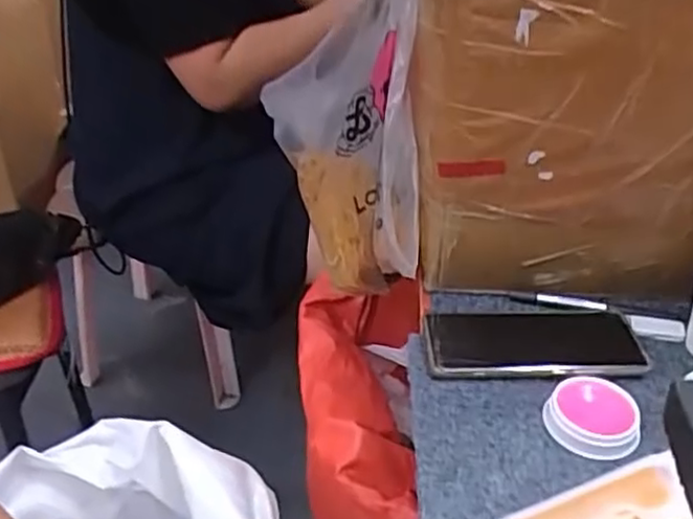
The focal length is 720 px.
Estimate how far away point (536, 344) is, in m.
0.539
